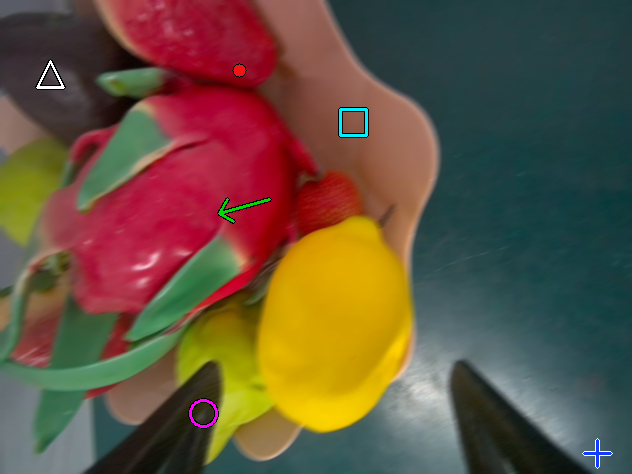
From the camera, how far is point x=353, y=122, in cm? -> 14
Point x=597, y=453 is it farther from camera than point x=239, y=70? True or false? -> true
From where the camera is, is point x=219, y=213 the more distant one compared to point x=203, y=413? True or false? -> true
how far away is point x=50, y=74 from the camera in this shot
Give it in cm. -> 12
